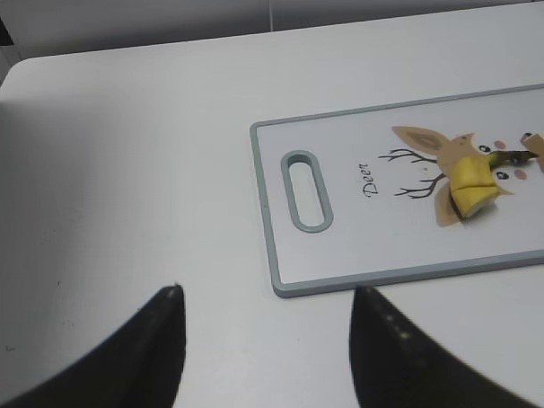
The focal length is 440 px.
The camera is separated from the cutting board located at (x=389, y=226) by 41 centimetres.
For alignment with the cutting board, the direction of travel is right.
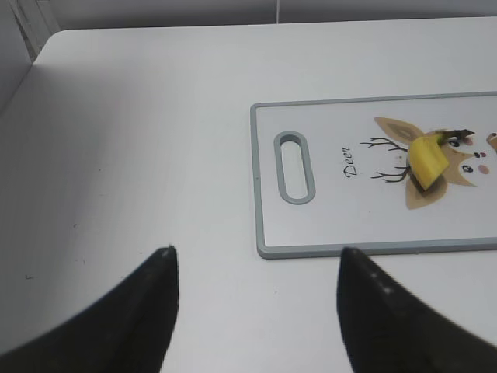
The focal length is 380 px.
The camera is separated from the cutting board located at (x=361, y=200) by 41 centimetres.
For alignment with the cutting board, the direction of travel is right.
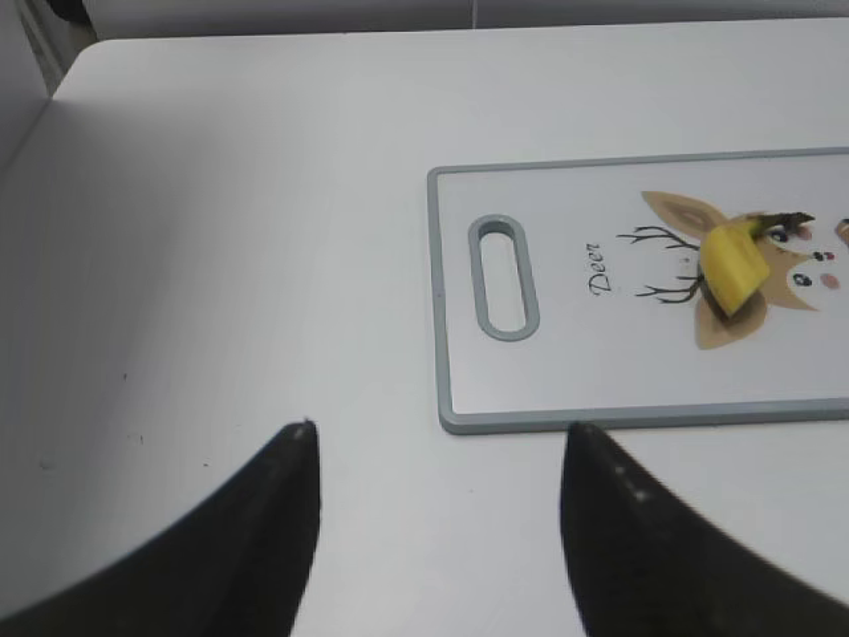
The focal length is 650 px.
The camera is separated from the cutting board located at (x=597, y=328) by 41 centimetres.
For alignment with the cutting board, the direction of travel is right.
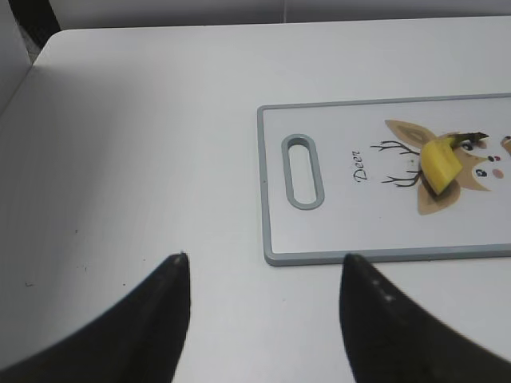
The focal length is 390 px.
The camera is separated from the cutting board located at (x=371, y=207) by 41 centimetres.
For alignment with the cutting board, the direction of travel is right.
